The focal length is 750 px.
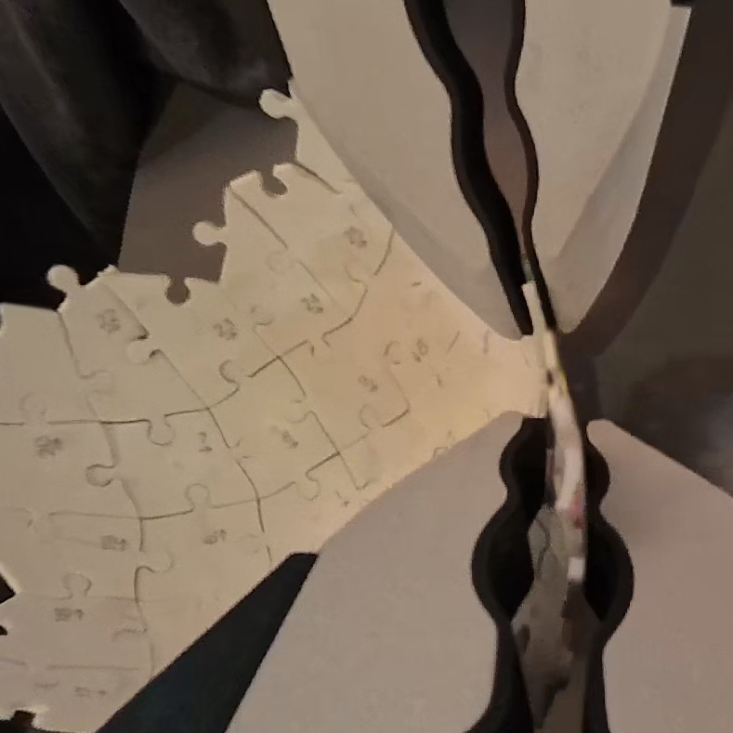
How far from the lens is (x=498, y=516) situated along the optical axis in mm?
97

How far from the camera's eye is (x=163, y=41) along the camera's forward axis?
288 millimetres

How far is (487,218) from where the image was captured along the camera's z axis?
127 mm

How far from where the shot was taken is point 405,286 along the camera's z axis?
0.19m

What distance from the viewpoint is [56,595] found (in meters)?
0.17

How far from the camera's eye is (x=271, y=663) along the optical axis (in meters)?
0.08

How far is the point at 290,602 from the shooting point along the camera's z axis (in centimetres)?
8.8

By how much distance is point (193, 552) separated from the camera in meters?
0.19
